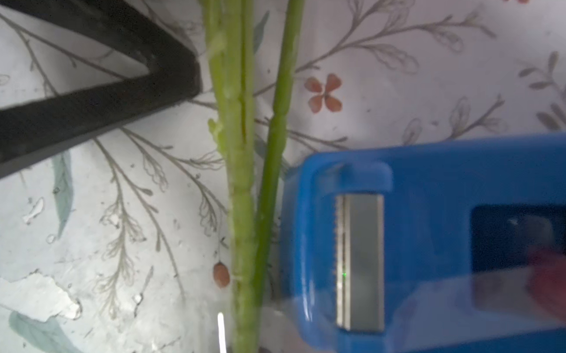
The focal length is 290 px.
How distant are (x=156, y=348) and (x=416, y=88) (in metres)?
0.12

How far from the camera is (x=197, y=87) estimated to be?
0.10 m

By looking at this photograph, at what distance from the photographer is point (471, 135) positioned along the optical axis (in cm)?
11.2

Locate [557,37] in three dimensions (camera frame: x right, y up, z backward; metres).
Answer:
(0.094, 0.044, -0.119)

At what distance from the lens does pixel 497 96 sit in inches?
4.51

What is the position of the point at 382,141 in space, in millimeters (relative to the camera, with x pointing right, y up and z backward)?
(33, 11, -108)

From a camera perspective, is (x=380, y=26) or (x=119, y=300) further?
(x=380, y=26)

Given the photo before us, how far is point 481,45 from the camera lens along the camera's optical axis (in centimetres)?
11.6

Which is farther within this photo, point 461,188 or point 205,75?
point 205,75

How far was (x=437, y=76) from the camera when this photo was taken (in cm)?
11.3

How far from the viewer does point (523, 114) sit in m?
0.11

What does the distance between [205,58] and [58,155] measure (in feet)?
0.20

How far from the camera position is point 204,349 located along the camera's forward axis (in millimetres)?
93

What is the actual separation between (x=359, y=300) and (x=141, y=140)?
85mm

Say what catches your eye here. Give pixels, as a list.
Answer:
- blue tape dispenser (428,171)

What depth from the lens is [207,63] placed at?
10.6cm

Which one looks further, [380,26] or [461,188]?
[380,26]

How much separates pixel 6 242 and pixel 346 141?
125 millimetres
